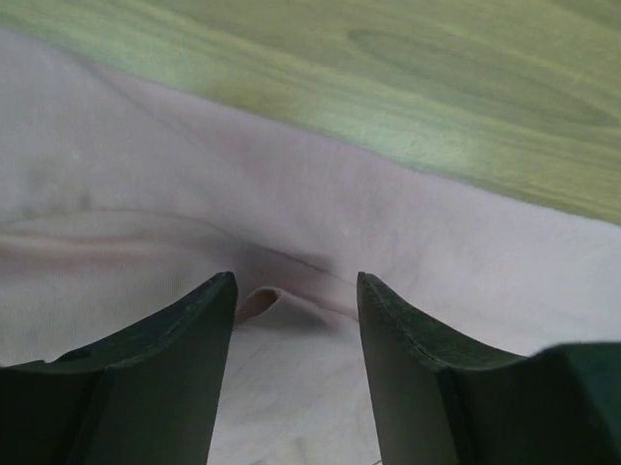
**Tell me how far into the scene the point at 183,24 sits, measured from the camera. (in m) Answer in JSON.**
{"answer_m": 0.142}

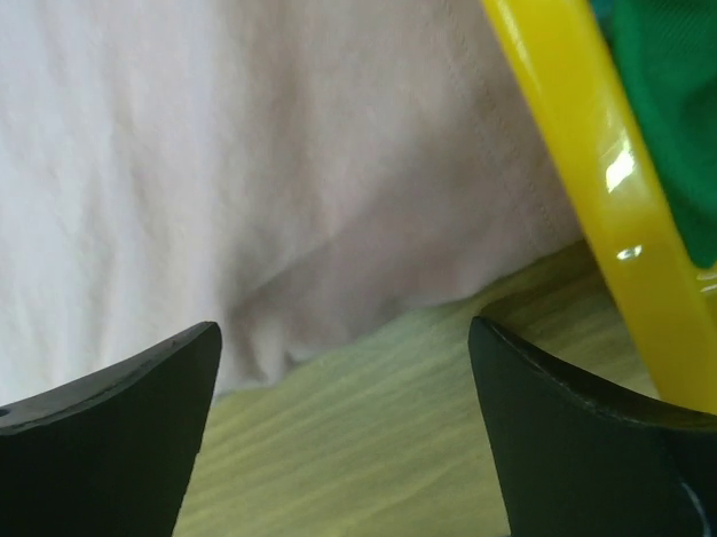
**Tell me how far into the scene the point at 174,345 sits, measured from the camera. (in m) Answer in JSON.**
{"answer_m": 0.118}

